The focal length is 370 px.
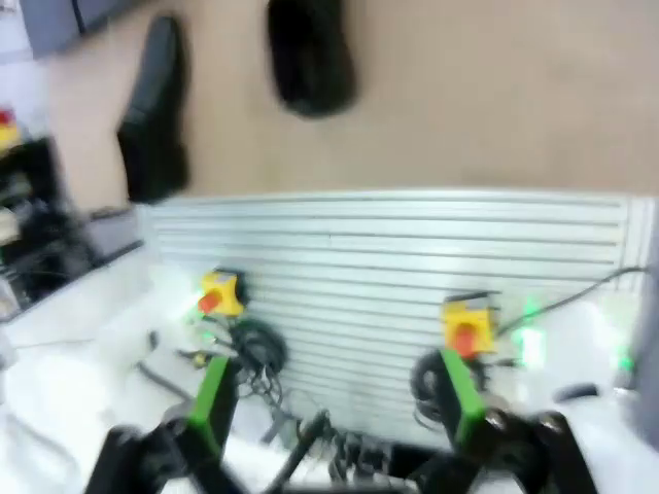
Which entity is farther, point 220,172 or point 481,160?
point 220,172

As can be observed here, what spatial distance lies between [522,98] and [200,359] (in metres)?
0.919

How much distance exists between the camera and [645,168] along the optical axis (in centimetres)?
28.2

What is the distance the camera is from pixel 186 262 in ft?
2.755

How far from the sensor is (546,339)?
477 mm

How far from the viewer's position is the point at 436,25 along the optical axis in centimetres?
31.9

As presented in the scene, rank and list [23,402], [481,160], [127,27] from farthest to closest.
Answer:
[23,402]
[127,27]
[481,160]

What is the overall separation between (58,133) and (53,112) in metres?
0.053

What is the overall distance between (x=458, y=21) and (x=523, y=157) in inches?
6.09

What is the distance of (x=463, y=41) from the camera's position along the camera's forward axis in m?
0.316

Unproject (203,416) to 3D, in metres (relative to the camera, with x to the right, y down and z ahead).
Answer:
(-0.039, 0.050, 0.105)

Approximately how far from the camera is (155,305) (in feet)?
2.461

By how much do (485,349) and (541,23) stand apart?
1.500 ft

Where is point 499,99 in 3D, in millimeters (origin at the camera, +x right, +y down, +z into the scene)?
(171, -155, 327)

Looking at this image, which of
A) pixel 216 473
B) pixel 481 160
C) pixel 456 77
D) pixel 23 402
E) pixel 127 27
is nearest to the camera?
pixel 216 473

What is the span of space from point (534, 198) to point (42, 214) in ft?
10.384

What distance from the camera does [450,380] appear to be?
0.376 ft

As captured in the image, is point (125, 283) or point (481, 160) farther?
point (125, 283)

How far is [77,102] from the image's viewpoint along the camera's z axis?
1.947 ft

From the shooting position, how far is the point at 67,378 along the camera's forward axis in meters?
0.613

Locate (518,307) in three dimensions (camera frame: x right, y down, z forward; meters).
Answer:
(0.300, 0.083, 0.540)

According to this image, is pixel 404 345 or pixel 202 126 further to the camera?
pixel 404 345

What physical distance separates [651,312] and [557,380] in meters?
0.235
